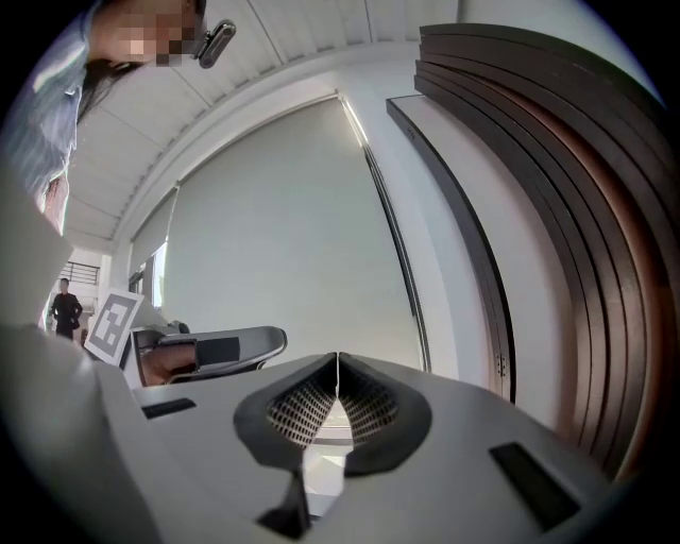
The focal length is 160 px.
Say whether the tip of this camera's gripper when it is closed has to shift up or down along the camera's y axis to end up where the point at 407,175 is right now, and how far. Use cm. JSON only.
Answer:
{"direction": "up", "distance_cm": 34.7}

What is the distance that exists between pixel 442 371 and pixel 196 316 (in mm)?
1423

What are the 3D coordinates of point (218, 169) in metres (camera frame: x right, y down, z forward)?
(-1.025, -0.874, 1.021)

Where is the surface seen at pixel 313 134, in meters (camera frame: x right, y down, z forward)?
(-0.170, -0.909, 0.853)

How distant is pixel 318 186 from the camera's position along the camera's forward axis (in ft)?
2.592

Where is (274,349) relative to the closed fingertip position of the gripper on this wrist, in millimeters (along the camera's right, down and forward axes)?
(-51, 15, 23)

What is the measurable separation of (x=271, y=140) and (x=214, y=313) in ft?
4.154

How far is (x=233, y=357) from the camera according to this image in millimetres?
108

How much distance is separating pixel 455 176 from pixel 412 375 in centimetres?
42.3

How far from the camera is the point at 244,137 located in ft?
3.297

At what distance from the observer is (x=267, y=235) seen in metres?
0.817

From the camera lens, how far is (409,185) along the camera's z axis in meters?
0.418

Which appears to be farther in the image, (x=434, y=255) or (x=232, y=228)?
(x=232, y=228)

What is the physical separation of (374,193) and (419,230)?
379mm

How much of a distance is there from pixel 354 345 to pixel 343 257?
391mm

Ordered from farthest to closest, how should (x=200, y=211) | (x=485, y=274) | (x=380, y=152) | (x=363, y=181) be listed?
(x=200, y=211) → (x=363, y=181) → (x=380, y=152) → (x=485, y=274)

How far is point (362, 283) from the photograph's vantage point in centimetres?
68.5

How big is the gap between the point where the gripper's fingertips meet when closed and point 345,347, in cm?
62.2

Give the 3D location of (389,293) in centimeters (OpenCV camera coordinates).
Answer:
(20.9, 8.8, 65.7)

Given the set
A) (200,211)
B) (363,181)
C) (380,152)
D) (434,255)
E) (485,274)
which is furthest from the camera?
(200,211)

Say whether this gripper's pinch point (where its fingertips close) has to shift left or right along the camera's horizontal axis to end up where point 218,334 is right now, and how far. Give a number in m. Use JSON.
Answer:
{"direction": "left", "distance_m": 0.093}

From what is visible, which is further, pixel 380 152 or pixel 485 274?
pixel 380 152

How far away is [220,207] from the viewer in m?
0.940

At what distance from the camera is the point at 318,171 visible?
0.803m

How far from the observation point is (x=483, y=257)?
259 mm

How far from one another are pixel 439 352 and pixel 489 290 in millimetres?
298
